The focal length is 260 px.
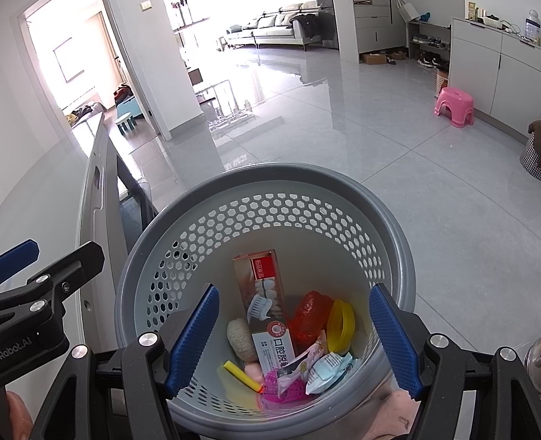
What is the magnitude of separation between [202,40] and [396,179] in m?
6.14

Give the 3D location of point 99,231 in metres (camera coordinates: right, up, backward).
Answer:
(-0.294, -0.017, -0.366)

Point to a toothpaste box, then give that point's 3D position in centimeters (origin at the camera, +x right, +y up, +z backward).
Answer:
(264, 307), at (-0.9, -11.1, -31.4)

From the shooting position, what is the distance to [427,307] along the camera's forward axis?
0.75 m

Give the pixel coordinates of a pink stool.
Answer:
(455,105)

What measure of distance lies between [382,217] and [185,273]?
0.760 ft

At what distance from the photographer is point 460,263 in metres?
0.81

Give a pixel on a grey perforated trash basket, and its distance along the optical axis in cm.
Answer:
[397, 232], 17.8 cm

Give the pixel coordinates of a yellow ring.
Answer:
(341, 326)

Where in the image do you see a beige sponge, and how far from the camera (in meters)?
[241, 338], 0.340 meters

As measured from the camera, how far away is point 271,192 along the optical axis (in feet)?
0.95

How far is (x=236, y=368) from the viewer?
1.028ft

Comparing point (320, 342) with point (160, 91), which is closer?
point (320, 342)

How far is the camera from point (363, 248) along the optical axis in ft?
0.79

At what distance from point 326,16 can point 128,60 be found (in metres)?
3.13

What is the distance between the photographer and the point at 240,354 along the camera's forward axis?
0.34 meters

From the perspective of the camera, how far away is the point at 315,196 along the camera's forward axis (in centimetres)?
26.8

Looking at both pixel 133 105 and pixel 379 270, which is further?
pixel 133 105

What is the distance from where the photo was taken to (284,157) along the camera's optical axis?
5.048ft

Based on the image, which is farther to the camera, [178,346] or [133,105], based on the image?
[133,105]

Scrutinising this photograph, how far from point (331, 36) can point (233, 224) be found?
4272 millimetres

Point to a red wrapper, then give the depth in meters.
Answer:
[311, 315], 0.323 meters

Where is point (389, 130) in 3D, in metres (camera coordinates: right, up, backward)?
(0.789, 0.610, -1.515)
